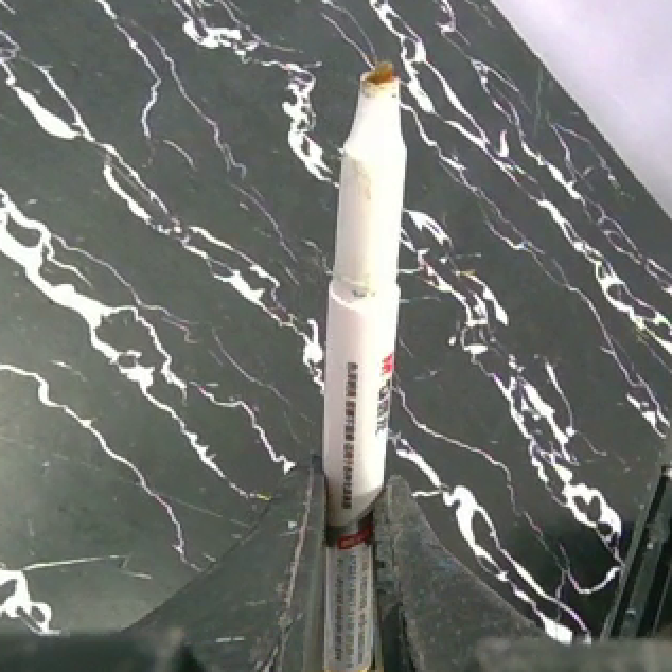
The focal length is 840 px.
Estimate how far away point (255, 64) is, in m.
0.399
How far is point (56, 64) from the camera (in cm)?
33.0
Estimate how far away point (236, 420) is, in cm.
32.1
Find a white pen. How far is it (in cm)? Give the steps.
Position in the image: (363, 289)
Opposite edges: (324, 374), (392, 379)
Size in pixels = √((392 - 324)² + (379 - 374)²) = 68 px
True size ≈ 1.0 cm
Distance from the camera = focal length × true size / size in pixels = 840 × 1.0 / 68 = 12.4 cm
